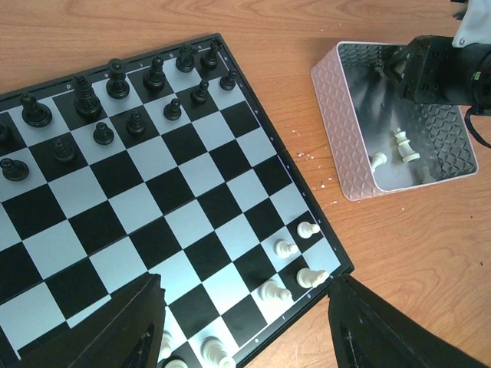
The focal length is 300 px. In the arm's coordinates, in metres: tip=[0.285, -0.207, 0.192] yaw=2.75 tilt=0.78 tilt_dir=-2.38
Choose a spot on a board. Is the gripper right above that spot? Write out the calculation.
Board: at (189, 201)
Where the gripper would land: (171, 277)
Offset right in the picture ≈ 0.012 m
Offset up in the picture ≈ 0.063 m
Picture right, in the arm's axes = (cos(yaw), sin(yaw)) = (cos(2.75), sin(2.75)) = (-0.924, 0.382)
Picture up, in the arm's axes = (-sin(yaw), cos(yaw)) = (-0.382, -0.924)
Move = offset right * picture right + offset up * picture up = 0.012 * (-0.924, 0.382) + 0.063 * (-0.382, -0.924) = (-0.035, -0.054) m
New position = tip + move = (0.285, -0.207) + (-0.035, -0.054) = (0.250, -0.261) m
Length of the move = sqrt((-0.035)^2 + (-0.054)^2) = 0.064 m
Lined up (within 0.02 m)? 0.064 >= 0.02, so no
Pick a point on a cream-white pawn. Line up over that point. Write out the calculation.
Cream-white pawn: at (309, 279)
Where the gripper would land: (171, 277)
Offset right in the picture ≈ 0.119 m
Offset up in the picture ≈ -0.003 m
Picture right, in the arm's axes = (cos(yaw), sin(yaw)) = (cos(2.75), sin(2.75)) = (-0.924, 0.382)
Picture up, in the arm's axes = (-sin(yaw), cos(yaw)) = (-0.382, -0.924)
Move = offset right * picture right + offset up * picture up = 0.119 * (-0.924, 0.382) + (-0.003) * (-0.382, -0.924) = (-0.109, 0.048) m
New position = tip + move = (0.285, -0.207) + (-0.109, 0.048) = (0.176, -0.159) m
Length of the move = sqrt((-0.109)^2 + 0.048^2) = 0.119 m
Lined up before moving (within 0.02 m)? 0.119 >= 0.02, so no
